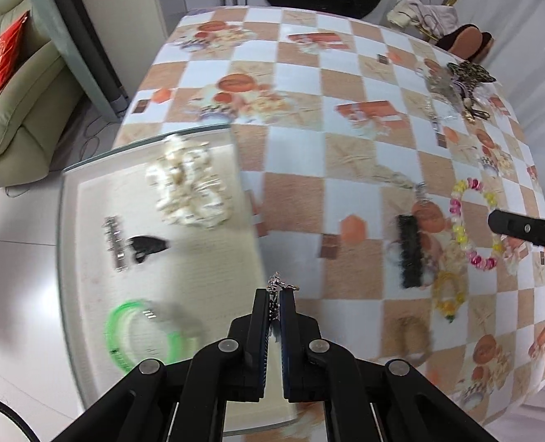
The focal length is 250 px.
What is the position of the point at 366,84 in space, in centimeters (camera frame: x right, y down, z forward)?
(14.0, -20.9, 32.8)

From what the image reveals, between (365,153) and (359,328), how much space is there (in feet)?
0.660

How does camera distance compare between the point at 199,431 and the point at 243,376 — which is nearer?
the point at 199,431

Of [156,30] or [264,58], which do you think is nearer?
[264,58]

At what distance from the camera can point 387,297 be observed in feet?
0.781

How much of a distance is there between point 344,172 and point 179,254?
0.197 meters

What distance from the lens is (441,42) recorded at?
0.591 meters

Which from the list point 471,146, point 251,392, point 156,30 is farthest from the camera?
point 156,30

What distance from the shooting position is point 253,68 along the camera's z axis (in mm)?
323

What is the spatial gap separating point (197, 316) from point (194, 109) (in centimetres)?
24.6

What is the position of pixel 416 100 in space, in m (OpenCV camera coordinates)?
(0.229, -0.196, 0.329)

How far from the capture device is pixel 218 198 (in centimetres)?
23.0

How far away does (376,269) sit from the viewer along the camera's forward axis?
0.247 m

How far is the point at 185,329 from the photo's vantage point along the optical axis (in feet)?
0.702

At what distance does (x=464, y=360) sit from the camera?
0.215 m

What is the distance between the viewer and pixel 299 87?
315mm

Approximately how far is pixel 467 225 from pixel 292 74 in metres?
0.322
